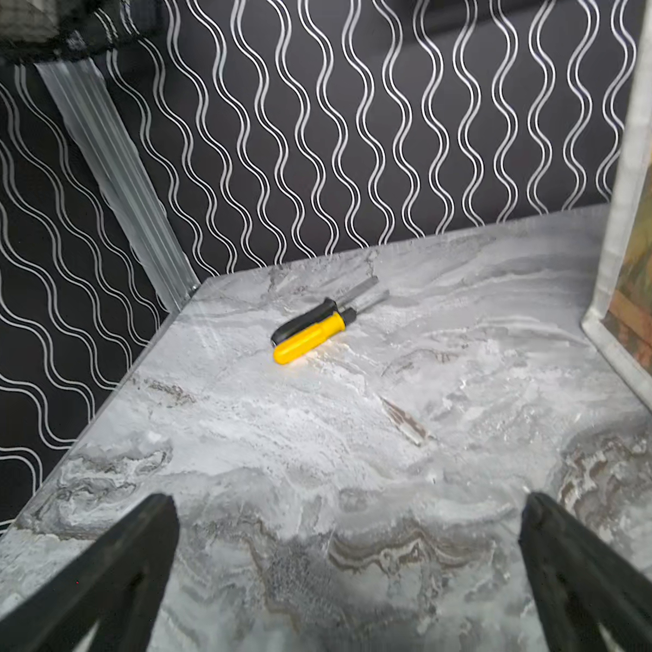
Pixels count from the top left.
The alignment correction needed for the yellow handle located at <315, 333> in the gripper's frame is 3.4 cm to the left and 9.1 cm down.
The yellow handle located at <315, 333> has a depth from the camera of 35.5 cm.
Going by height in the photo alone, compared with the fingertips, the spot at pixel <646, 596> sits lower.
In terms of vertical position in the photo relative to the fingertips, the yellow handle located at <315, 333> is further up.
